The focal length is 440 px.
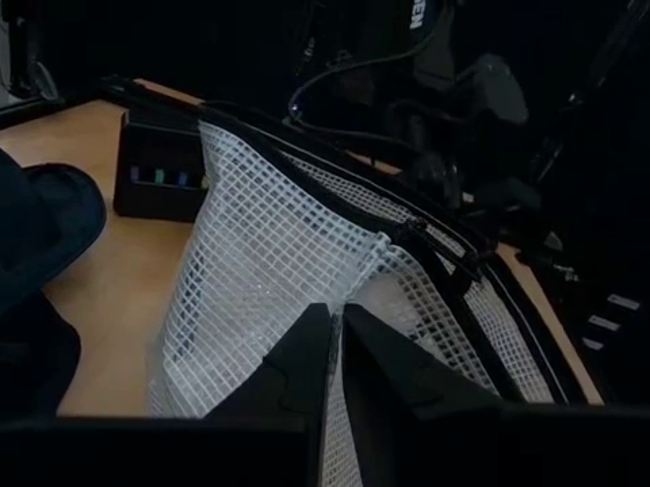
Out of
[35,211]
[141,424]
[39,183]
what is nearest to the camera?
[141,424]

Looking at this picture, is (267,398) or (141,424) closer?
(141,424)

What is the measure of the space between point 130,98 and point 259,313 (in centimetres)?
70.6

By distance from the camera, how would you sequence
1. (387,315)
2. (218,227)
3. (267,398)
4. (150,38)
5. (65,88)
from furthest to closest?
(150,38) → (65,88) → (218,227) → (387,315) → (267,398)

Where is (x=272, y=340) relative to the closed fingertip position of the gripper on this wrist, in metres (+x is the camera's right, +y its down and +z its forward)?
(-0.015, 0.008, 0.016)

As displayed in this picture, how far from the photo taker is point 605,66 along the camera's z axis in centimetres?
65.1

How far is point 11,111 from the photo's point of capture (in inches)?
20.96

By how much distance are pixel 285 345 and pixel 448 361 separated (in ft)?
0.159

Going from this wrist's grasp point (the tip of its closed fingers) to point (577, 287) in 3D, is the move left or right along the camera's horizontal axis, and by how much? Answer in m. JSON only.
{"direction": "right", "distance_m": 0.410}

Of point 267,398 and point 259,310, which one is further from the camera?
point 259,310

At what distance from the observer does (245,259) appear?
0.436 ft

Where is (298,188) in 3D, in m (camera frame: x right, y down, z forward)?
(-0.008, -0.016, 0.129)

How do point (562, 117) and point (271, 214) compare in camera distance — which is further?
point (562, 117)

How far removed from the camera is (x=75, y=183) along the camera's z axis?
398mm

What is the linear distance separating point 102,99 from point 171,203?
1.218 feet

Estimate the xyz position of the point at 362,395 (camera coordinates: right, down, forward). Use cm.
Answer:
(0.7, 2.8, 8.1)

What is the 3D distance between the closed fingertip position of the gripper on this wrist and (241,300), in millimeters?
33

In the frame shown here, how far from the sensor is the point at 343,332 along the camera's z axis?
9.2 centimetres

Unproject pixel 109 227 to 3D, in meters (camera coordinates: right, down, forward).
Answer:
(-0.219, -0.016, 0.425)

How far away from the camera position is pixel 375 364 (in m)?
0.073

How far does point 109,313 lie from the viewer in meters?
0.333

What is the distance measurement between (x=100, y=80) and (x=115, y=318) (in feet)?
1.864

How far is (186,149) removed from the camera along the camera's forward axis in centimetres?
43.2

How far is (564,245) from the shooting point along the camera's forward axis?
73.3 centimetres

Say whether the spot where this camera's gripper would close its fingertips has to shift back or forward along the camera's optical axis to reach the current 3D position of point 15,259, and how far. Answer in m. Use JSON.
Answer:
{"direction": "forward", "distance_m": 0.127}

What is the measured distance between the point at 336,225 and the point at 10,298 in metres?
0.198

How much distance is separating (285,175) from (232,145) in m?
0.023
